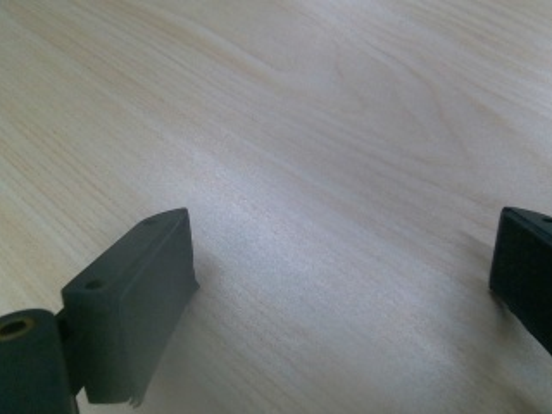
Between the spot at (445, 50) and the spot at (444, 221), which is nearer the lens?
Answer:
The spot at (444, 221)
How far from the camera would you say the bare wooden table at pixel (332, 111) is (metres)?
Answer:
0.126 m
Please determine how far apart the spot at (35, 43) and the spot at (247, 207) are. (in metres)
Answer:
0.112 m
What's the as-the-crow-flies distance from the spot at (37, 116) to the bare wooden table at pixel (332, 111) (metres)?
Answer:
0.102 m
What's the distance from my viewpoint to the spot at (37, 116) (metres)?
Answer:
0.136 m
